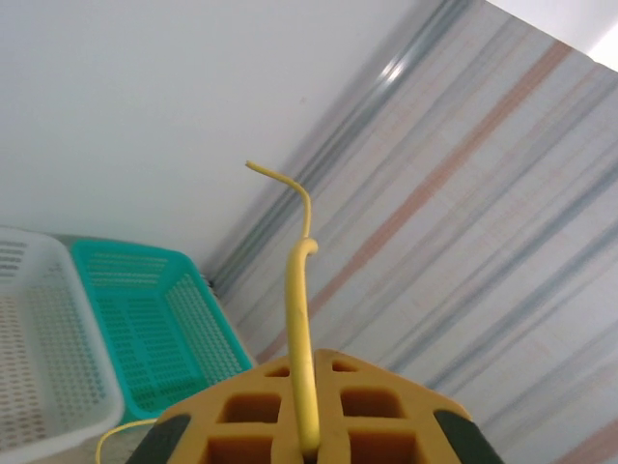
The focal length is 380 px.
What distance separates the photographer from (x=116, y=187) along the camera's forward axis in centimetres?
71.3

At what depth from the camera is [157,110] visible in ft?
2.153

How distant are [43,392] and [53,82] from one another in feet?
1.444

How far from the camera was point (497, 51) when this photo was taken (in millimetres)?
773

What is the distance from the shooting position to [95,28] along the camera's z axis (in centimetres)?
51.6

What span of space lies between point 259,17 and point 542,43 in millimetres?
553

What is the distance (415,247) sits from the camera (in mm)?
816

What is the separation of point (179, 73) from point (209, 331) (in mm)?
490

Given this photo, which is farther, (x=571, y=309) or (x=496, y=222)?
(x=496, y=222)

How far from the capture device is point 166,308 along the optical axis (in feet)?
2.708

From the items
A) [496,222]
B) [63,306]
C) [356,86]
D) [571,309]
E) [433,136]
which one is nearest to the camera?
[63,306]

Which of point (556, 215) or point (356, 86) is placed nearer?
point (556, 215)

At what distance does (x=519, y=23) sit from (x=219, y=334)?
87.6 centimetres

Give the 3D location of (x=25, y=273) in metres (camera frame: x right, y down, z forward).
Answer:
(-0.460, 0.071, 0.612)

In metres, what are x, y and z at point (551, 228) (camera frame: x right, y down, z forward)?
(0.458, -0.002, 0.693)

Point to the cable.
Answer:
[299, 309]

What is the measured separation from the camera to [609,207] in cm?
65.2

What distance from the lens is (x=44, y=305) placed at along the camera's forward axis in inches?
23.18
